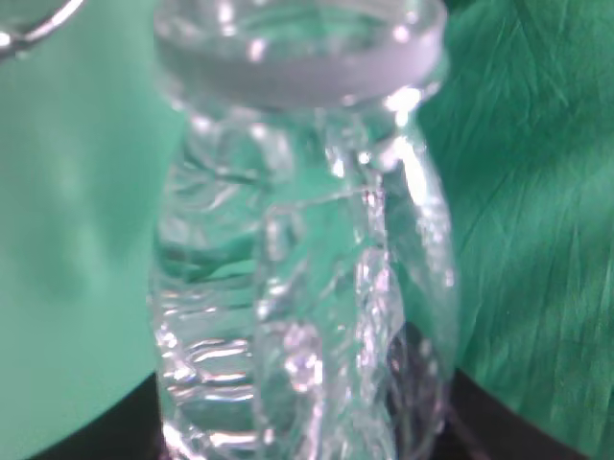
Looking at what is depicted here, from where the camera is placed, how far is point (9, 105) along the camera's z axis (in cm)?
14.4

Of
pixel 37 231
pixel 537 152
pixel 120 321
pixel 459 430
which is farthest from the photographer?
pixel 537 152

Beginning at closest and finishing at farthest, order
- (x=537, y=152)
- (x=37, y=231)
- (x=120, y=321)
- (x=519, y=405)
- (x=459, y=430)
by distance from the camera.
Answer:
(x=459, y=430) < (x=37, y=231) < (x=120, y=321) < (x=519, y=405) < (x=537, y=152)

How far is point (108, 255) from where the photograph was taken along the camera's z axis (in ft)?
0.634

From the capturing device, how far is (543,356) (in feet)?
1.183

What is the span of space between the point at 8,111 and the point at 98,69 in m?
0.037

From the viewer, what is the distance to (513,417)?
75 mm

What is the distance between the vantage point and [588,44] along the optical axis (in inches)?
17.77

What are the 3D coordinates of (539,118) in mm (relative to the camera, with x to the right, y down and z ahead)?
(211, -87, 433)

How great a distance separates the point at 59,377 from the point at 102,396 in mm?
28

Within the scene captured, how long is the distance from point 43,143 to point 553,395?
0.365m

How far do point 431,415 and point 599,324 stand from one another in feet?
1.121

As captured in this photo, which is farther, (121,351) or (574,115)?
(574,115)

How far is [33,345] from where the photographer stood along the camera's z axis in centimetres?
17.1

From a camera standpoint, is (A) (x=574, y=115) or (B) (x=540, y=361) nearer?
(B) (x=540, y=361)

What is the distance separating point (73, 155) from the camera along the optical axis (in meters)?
0.168

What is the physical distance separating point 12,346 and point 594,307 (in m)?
0.378

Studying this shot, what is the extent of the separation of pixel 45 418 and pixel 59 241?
0.230 ft

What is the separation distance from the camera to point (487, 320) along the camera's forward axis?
1.248 feet

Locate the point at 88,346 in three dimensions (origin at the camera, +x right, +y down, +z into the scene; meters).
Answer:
(-0.090, 0.055, 0.195)

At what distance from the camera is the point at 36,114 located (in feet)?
0.501

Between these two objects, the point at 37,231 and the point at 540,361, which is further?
the point at 540,361

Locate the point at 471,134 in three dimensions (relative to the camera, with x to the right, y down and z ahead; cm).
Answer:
(15.3, -7.4, 44.4)
